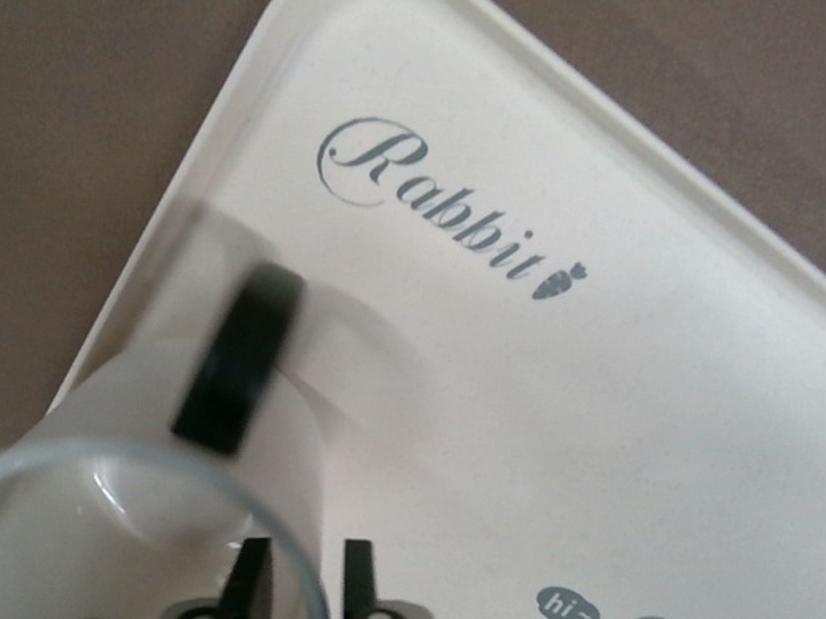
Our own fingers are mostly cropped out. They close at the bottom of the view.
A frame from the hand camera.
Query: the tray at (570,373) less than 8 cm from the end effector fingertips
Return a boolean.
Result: False
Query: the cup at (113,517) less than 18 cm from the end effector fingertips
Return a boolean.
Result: True
